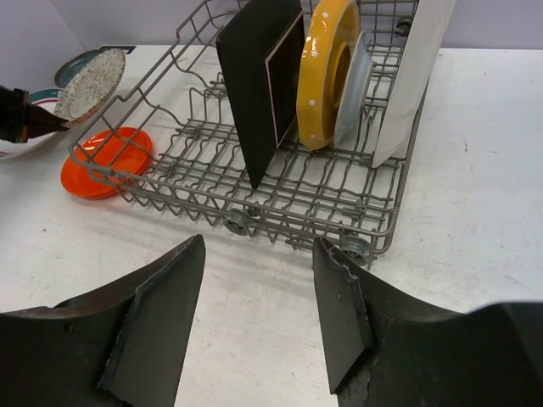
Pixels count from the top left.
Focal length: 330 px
Operator: To widen the gripper's gap from the yellow scalloped plate located at (x=334, y=29), is a move to the left or to the right needed?
Robot: left
Operator: To line up with the gripper, should the dish rack located at (x=327, y=192) travel right or left across the picture?
Robot: left
Operator: After a forward step of 60 centimeters, would the gripper's fingertips sit short of the yellow scalloped plate located at (x=334, y=29)? Yes or no?
Robot: No
Operator: To land on the dish rack located at (x=327, y=192), should the yellow scalloped plate located at (x=334, y=29) move up or down on screen?
Robot: down
Operator: Picture the gripper moving 40 centimeters forward the way it points: would its fingertips end up past the dish rack located at (x=327, y=192)? Yes or no?
Robot: Yes
